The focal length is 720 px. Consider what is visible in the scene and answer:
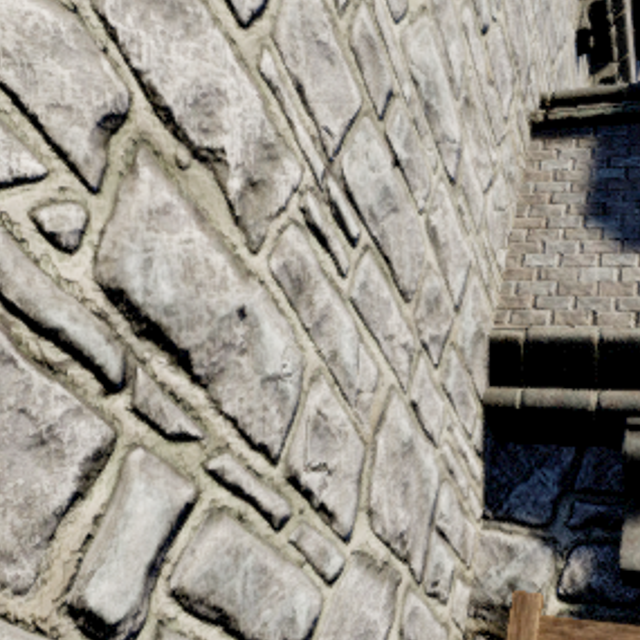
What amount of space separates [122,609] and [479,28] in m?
3.77

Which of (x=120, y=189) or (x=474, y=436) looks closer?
(x=120, y=189)

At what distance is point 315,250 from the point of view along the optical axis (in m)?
2.53

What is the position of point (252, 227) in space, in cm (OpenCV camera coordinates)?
(-18, -27, 221)

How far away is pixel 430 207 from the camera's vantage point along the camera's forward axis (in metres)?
3.50

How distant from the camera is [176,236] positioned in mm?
1928

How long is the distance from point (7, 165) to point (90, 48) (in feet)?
1.17

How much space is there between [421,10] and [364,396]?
1900 mm

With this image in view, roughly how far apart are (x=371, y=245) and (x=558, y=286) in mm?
2060

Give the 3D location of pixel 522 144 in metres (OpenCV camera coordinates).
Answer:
(1.54, -1.32, 5.21)

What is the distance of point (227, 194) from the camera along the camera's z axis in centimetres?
211

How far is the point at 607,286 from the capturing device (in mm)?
4338

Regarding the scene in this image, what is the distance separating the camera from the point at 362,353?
2847mm

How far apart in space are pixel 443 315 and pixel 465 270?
0.46 meters

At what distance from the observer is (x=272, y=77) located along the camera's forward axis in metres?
2.31

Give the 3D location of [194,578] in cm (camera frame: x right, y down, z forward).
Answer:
(-31, 67, 198)

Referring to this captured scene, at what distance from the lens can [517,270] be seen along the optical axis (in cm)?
469

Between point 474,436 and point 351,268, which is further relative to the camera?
point 474,436

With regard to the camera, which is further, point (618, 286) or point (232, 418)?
point (618, 286)

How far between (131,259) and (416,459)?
1.94 meters

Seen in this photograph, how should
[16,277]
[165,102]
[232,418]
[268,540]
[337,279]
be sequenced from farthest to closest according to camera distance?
[337,279] → [268,540] → [232,418] → [165,102] → [16,277]

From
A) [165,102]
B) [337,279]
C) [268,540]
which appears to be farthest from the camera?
[337,279]

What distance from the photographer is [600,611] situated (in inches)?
144
